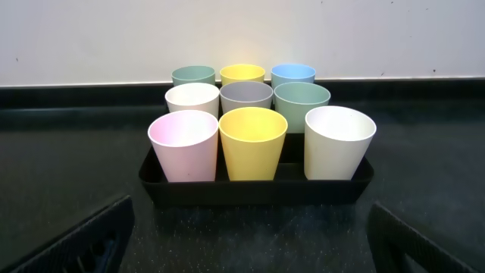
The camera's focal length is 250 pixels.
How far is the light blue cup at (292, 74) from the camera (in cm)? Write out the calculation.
True size ≈ 7.5 cm
Endpoints: (271, 77), (315, 71)
Size in pixels = √((315 - 271)² + (77 - 71)²) = 44 px
Depth = focal length × true size / size in pixels = 250 × 7.5 / 44 = 42.6 cm
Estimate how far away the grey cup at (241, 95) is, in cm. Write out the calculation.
True size ≈ 7.4 cm
Endpoints: (221, 98), (273, 93)
Size in pixels = √((273 - 221)² + (98 - 93)²) = 52 px
Depth = focal length × true size / size in pixels = 250 × 7.4 / 52 = 35.6 cm
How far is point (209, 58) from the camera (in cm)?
46.2
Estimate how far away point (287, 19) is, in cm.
42.7
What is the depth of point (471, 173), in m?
0.328
